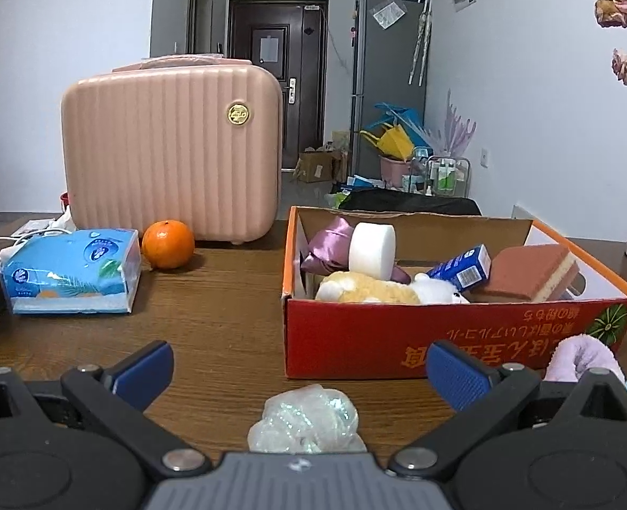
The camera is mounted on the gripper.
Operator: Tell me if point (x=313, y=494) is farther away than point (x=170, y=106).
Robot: no
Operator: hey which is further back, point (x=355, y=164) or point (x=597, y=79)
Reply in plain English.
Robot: Looks like point (x=355, y=164).
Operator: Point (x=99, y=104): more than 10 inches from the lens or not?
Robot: yes
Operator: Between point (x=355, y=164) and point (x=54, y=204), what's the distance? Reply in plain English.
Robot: Close to 95.6 inches.
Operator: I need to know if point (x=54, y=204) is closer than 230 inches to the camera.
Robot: yes
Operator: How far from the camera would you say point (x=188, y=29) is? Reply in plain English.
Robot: Approximately 116.5 inches.
